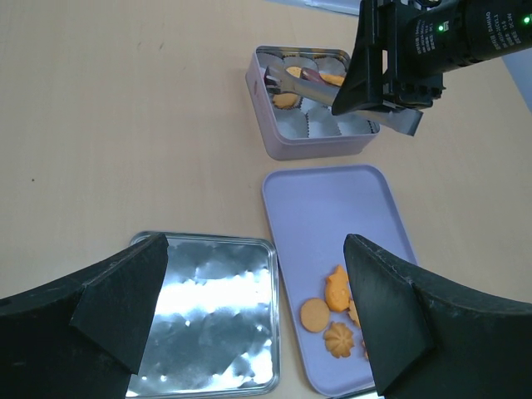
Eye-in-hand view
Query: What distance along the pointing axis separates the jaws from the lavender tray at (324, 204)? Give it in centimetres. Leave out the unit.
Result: 23.0
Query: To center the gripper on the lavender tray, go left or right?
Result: right
